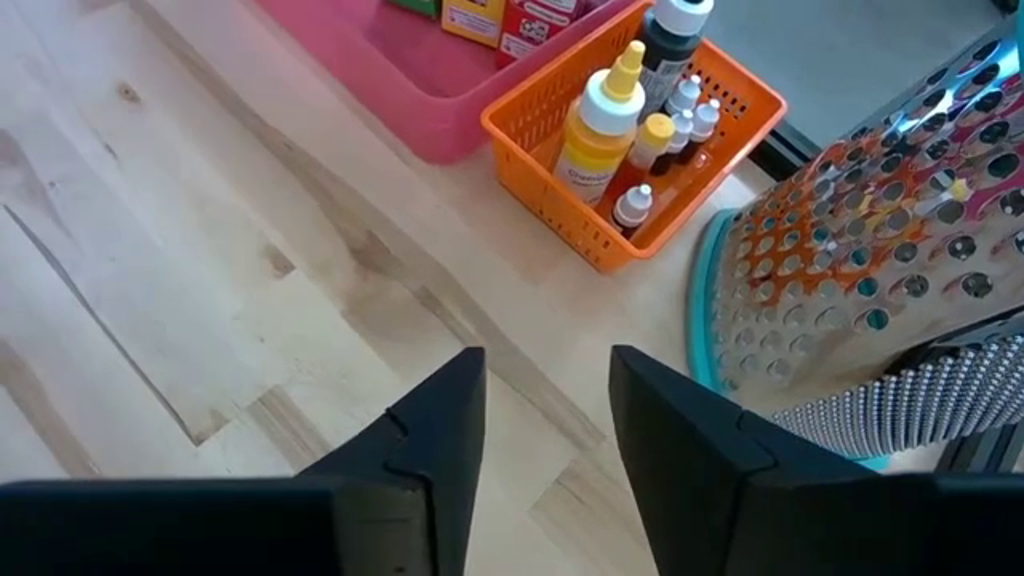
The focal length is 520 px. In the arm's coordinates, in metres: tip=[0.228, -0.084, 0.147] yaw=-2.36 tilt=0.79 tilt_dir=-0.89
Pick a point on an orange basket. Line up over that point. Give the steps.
Orange basket: at (524, 119)
Spot straight below the gripper: (498, 460)
Gap right in the image ≈ 0.010 m
Gap up in the image ≈ 0.180 m
Image right, in the arm's axes = (cos(yaw), sin(yaw)) = (cos(-2.36), sin(-2.36)) = (-0.710, -0.704)
Image up, in the arm's axes = (-sin(yaw), cos(yaw)) = (0.704, -0.710)
Move = gap right × image right + gap up × image up = 0.010 × (-0.710, -0.704) + 0.180 × (0.704, -0.710) = (0.120, -0.135) m
Goal = tip + move = (0.228, -0.084) + (0.120, -0.135) = (0.348, -0.219) m
Length of the move = √(0.120² + (-0.135)²) = 0.181 m
Lined up before moving (within 0.02 m)? 0.181 ≥ 0.02, so no
